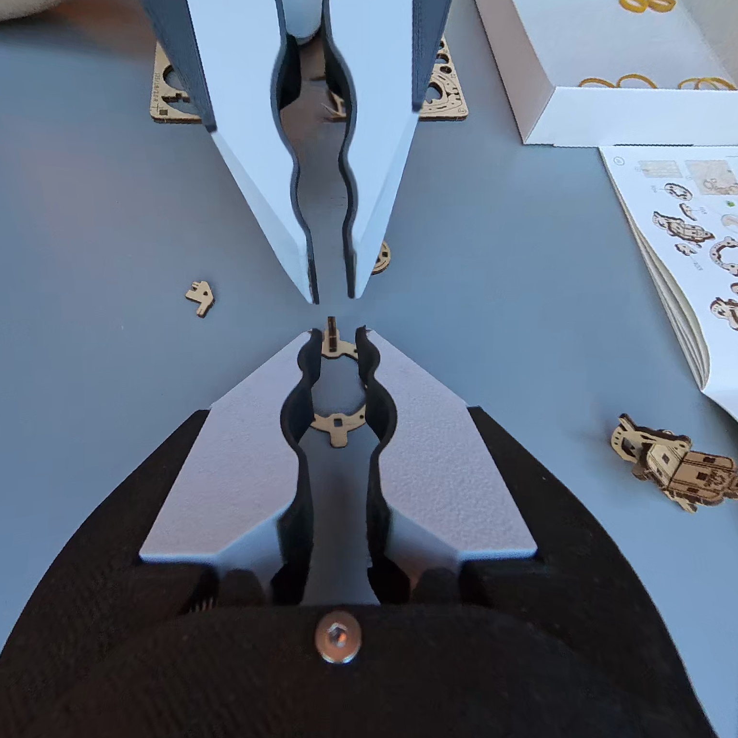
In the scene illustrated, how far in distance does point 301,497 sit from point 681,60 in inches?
15.50

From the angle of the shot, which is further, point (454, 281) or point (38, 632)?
point (454, 281)

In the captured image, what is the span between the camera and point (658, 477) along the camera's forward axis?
0.506 feet

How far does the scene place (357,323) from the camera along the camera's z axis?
17.9 centimetres

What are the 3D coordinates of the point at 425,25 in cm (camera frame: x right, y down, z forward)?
(1.6, -10.3, 11.6)

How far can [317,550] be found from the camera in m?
0.144

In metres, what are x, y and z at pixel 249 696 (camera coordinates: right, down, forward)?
(-0.014, 0.038, 0.044)

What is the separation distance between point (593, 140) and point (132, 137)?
26.2 cm

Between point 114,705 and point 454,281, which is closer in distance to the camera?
point 114,705

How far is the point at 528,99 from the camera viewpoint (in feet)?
0.745

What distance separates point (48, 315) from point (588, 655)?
8.23 inches

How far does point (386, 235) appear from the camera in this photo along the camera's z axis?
20.0 centimetres

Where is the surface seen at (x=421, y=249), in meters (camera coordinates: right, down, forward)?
(0.026, -0.061, 0.199)

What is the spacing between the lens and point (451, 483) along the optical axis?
0.077 meters

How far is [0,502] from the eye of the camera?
0.133m

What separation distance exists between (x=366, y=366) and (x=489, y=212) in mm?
139

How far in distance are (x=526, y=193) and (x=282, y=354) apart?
182mm

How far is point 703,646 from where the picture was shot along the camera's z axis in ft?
0.496

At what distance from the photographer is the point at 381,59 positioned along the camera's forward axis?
0.118m
